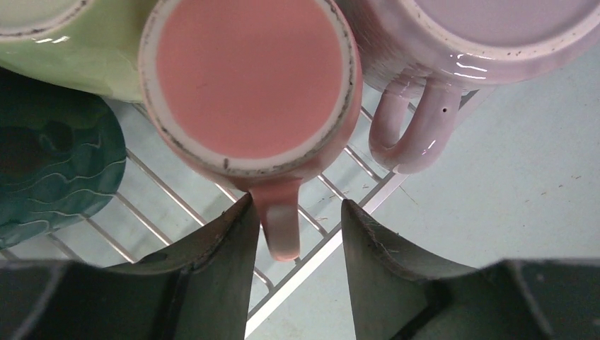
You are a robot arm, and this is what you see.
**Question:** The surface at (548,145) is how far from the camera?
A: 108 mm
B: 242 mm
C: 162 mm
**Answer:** B: 242 mm

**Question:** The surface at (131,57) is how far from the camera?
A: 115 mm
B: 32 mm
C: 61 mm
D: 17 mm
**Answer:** A: 115 mm

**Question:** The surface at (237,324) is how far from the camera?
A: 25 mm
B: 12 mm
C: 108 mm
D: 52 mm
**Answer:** C: 108 mm

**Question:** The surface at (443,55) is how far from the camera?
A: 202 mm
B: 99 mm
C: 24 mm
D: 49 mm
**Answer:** B: 99 mm

